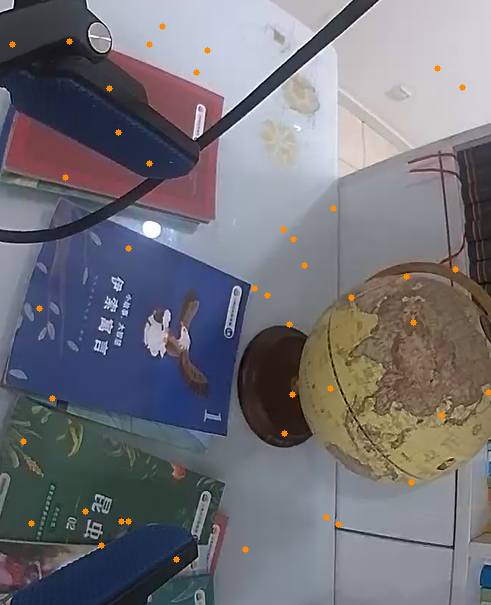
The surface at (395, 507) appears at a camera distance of 0.480 metres.
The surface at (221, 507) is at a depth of 0.441 metres.
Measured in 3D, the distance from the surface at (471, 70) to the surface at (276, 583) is 2.034 metres.
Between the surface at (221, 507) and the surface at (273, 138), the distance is 0.460 metres.
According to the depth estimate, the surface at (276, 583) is 0.461 metres from the camera.
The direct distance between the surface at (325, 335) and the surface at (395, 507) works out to 0.266 metres.
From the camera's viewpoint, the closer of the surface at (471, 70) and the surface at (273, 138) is the surface at (273, 138).
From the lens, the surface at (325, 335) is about 0.369 metres away.
